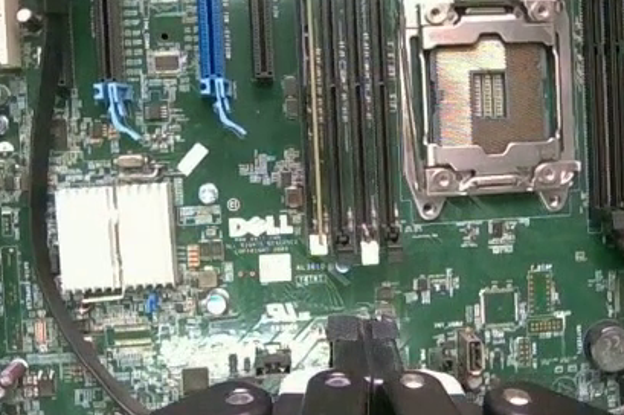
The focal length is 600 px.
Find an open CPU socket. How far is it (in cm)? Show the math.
Position in the image: (485, 86)
Edge pixels: (400, 99), (570, 88)
Size in pixels = √((570 - 400)² + (99 - 88)²) = 170 px
True size ≈ 7.6 cm
Distance = focal length × true size / size in pixels = 600 × 7.6 / 170 = 26.8 cm
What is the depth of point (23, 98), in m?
0.244
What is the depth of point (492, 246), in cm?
26.3
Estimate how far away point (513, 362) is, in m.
0.265
